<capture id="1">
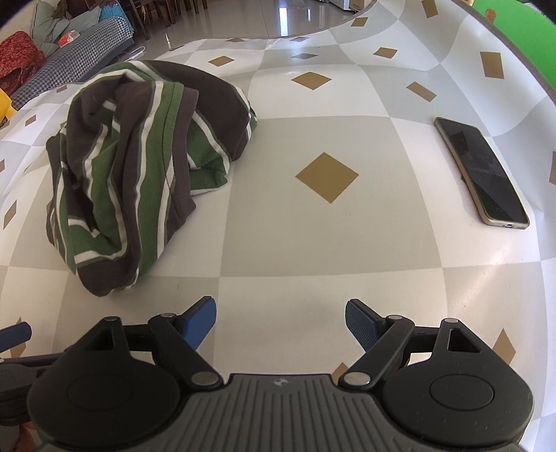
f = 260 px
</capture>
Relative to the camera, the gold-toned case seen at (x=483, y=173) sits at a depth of 21 cm.
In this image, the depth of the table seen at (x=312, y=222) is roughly 21 cm.
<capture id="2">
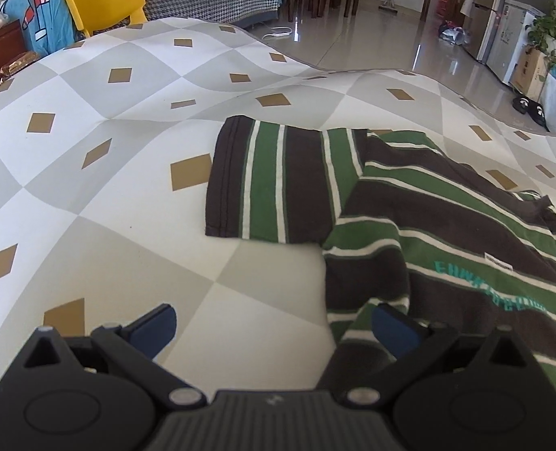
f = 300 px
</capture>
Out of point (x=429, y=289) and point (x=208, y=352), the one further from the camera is point (x=429, y=289).
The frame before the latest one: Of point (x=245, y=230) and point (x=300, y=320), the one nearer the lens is point (x=300, y=320).
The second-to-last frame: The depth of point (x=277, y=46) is 51 cm.
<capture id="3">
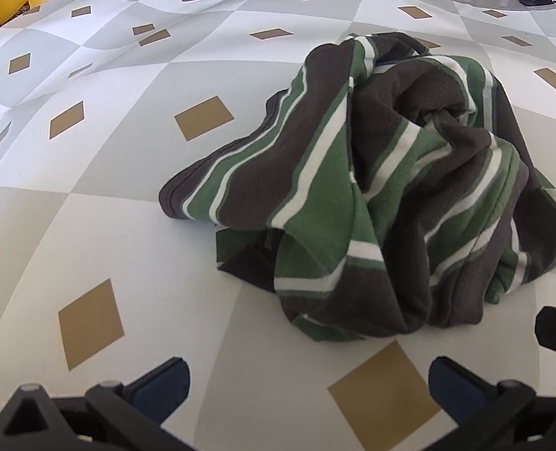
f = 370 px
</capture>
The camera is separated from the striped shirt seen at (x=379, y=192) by 15 cm.
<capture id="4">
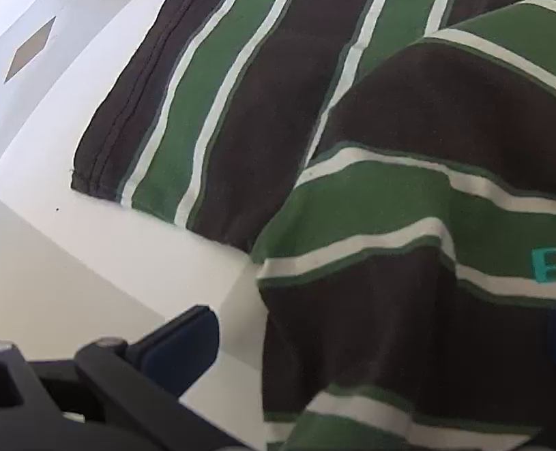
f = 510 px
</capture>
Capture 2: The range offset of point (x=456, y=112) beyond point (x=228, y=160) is 20 cm.
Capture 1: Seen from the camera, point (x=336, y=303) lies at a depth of 18 cm.
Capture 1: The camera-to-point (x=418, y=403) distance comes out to 4 cm.
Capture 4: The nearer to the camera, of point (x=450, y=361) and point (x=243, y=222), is point (x=450, y=361).
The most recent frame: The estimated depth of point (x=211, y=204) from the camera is 19 cm.
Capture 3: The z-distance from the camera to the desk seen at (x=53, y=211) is 26 cm.
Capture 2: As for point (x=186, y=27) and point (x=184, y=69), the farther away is point (x=186, y=27).
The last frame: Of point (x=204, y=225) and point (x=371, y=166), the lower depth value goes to point (x=371, y=166).
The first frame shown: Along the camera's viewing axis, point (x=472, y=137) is 24 cm out.
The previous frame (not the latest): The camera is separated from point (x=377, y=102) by 15 cm.
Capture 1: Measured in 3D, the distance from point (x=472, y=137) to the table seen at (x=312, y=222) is 25 cm.
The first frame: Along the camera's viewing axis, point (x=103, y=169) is 15 cm out.
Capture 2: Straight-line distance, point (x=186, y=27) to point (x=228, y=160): 63 cm.
